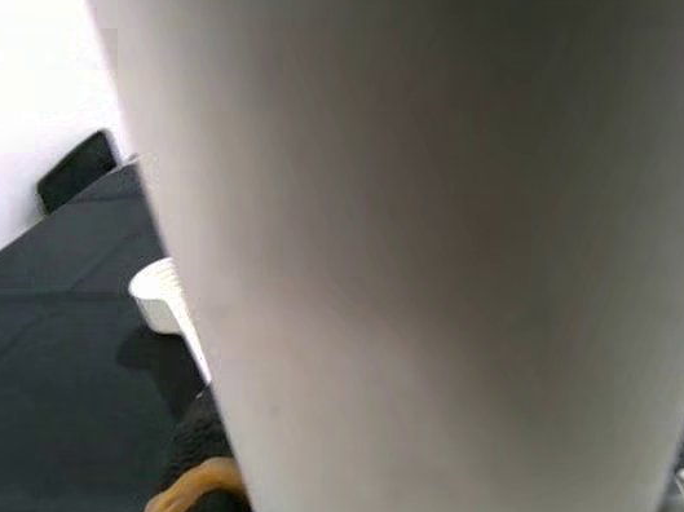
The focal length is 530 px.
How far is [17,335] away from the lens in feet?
1.532

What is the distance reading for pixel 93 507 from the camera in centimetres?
27.3

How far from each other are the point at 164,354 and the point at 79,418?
0.215ft

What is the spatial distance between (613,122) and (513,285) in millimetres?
16

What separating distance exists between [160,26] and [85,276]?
1.842 feet

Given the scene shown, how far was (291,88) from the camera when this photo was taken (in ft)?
0.141

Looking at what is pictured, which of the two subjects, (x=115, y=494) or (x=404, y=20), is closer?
(x=404, y=20)

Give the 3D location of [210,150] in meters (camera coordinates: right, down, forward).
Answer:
(-0.012, -0.010, 0.048)

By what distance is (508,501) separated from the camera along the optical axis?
0.202ft

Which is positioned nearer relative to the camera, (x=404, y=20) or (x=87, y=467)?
(x=404, y=20)

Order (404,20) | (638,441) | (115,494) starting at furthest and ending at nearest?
(115,494), (638,441), (404,20)

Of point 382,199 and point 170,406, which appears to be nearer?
point 382,199

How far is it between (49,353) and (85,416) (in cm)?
11.4

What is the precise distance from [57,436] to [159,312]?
102 mm

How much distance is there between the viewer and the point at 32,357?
427 millimetres

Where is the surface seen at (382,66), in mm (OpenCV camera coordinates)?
(3, -15, 41)

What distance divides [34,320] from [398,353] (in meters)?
0.518

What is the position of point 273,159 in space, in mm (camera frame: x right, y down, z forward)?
(-6, -8, 46)

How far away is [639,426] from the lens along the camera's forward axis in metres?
0.059

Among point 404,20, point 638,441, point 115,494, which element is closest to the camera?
point 404,20

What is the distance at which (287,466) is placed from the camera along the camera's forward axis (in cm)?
6.4

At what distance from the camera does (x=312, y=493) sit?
6.5 centimetres

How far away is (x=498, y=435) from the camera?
0.057m
